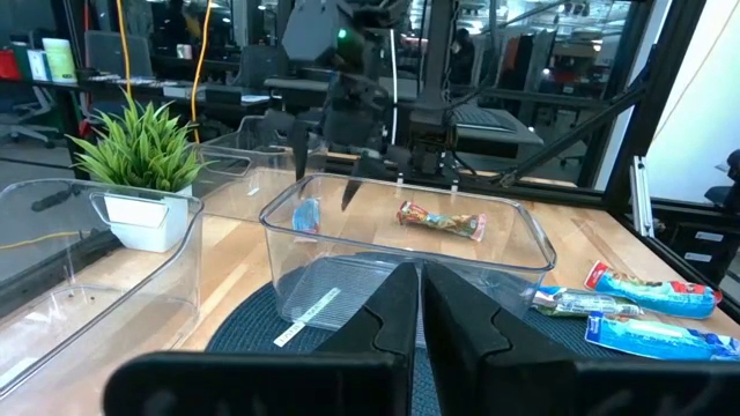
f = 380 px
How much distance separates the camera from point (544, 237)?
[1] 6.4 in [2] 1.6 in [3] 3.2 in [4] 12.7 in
[4] 12.7 in
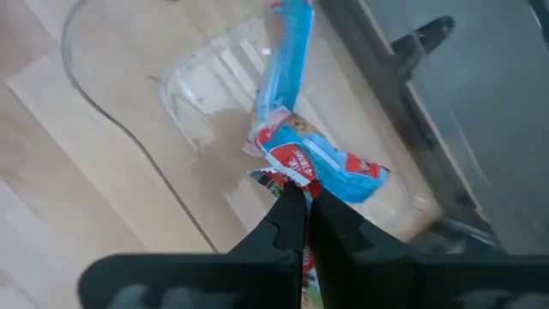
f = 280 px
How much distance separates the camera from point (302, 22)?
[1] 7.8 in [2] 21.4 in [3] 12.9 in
[1] 7.8 in
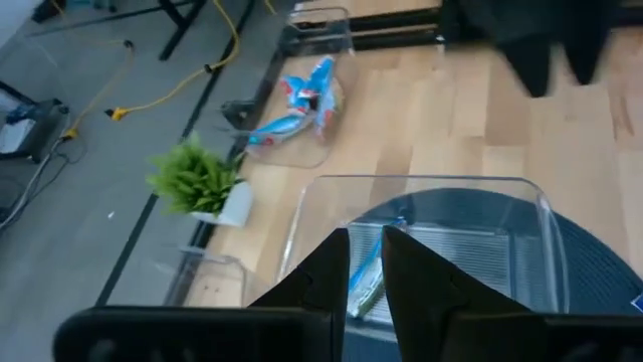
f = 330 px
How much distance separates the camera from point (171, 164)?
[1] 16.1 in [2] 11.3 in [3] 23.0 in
[1] 16.1 in
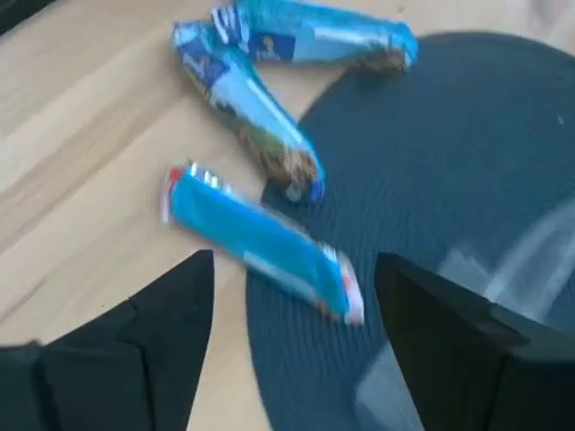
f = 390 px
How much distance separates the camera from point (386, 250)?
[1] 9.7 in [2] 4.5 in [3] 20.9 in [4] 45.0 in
[1] 9.7 in
